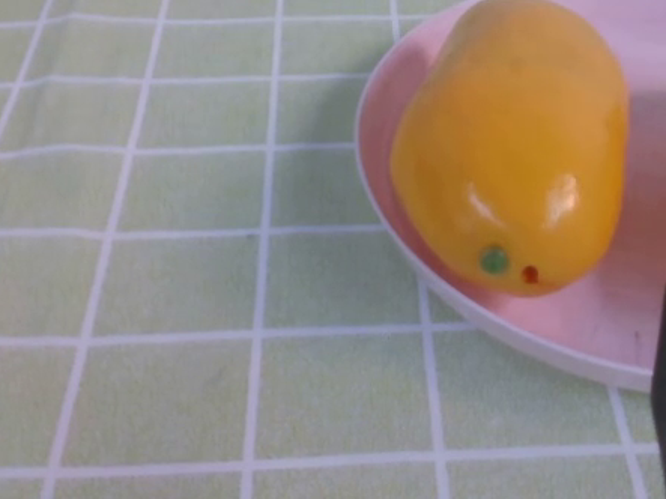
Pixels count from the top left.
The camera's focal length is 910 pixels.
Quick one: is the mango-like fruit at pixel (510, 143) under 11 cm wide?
yes
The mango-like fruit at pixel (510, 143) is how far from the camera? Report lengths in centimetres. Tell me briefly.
Roughly 23.1 cm.
